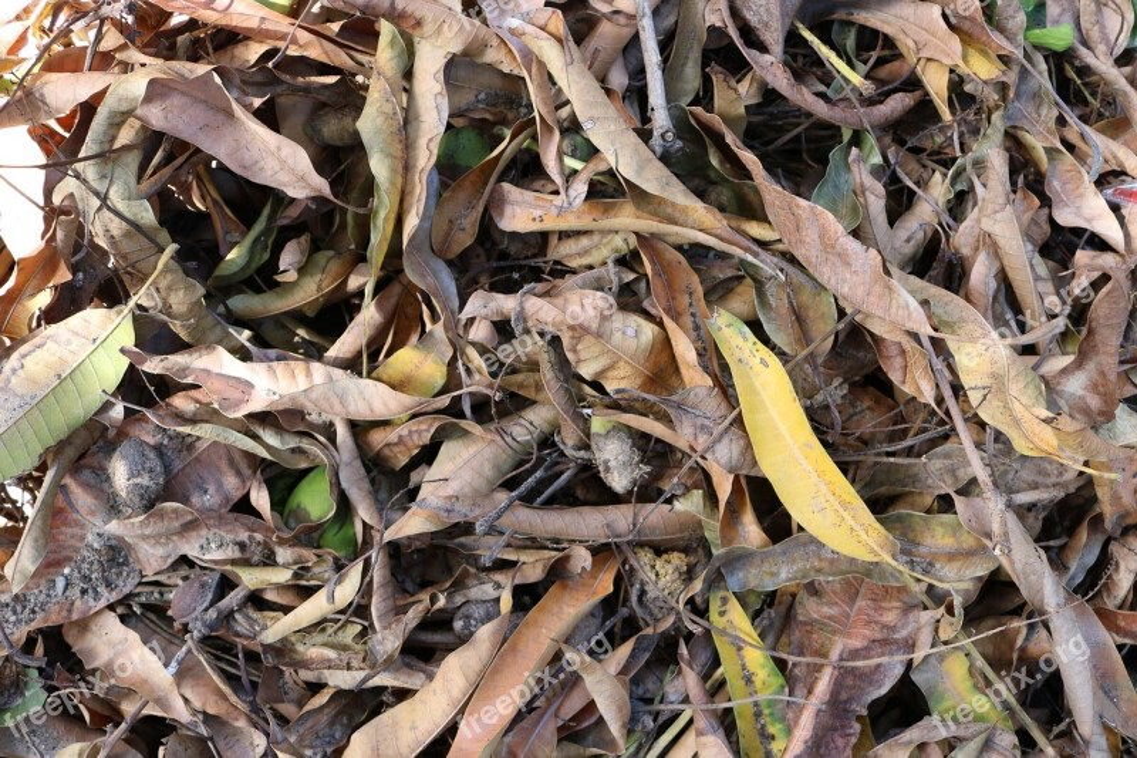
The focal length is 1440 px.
At full length, the yellow leaf at [796, 450] measures close to 17.0 centimeters.
The overall length of the brown dry leaf at [284, 386] works out to 19.5 centimeters.
From the image, the width of the dried seed pod at [137, 474] is estimated at 3.4 centimeters.
The breadth of the bare stick at [974, 457] is about 0.6 centimeters.
